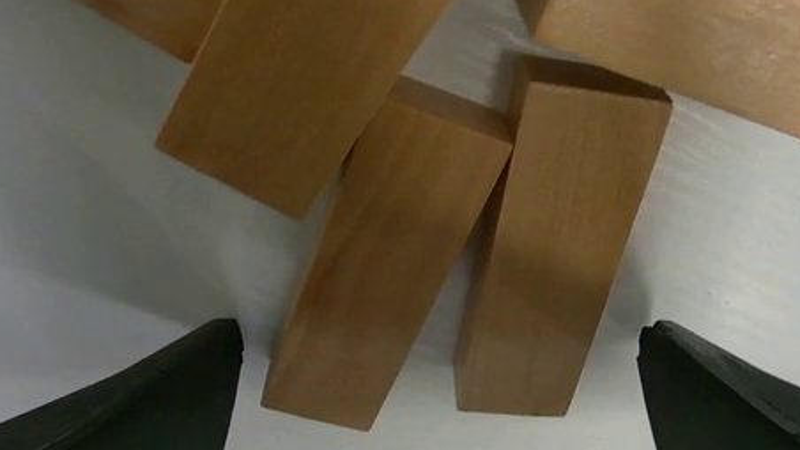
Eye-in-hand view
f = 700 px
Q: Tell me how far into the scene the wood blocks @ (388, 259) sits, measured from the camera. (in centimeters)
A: 12.9 centimetres.
